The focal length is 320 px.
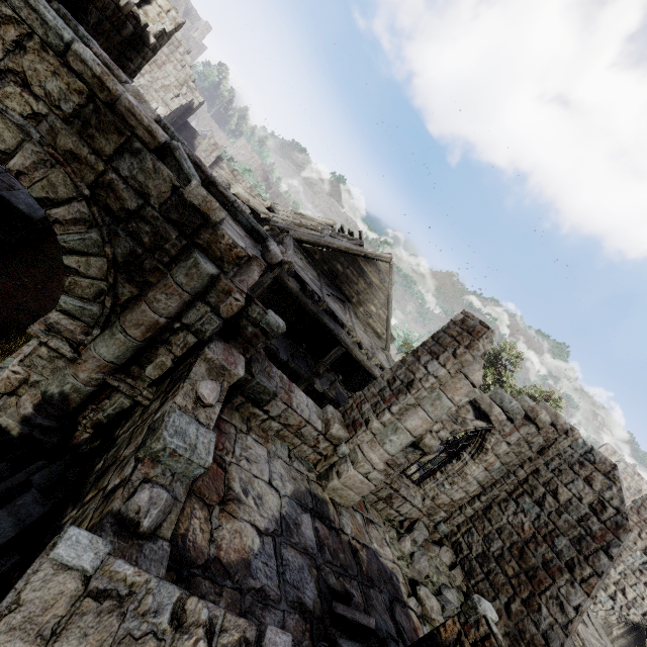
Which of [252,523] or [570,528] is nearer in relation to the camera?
[252,523]

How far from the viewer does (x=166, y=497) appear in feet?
11.4

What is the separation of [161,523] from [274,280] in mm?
9190

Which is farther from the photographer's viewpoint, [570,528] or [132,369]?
[570,528]

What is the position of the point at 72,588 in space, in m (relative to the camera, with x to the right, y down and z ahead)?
(-1.61, 1.70, 2.08)

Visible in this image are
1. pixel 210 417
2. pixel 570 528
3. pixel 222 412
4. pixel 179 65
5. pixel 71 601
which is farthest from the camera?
pixel 179 65

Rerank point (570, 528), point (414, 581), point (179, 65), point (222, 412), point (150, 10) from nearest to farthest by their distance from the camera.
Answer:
1. point (222, 412)
2. point (414, 581)
3. point (570, 528)
4. point (150, 10)
5. point (179, 65)

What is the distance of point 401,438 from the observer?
7648 mm

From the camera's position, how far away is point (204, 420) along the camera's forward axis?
182 inches

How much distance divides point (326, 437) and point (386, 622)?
3542mm

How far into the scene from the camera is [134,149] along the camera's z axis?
3898 millimetres

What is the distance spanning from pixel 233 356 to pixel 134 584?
3502mm

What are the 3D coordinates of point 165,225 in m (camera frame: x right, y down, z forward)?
(-2.11, -1.30, 4.30)

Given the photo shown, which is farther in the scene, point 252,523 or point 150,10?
point 150,10

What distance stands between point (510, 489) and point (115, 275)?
11.9m

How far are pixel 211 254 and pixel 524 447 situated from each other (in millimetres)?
10405

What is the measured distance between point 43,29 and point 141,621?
5.41 metres

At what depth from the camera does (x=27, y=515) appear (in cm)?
405

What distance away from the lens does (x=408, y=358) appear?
8.52 m

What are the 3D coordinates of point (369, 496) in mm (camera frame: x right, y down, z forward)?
(1303, 4911, 9164)

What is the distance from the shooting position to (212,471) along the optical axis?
512cm

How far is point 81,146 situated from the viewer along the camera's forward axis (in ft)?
12.4

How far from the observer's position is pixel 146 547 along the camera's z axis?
10.5 ft
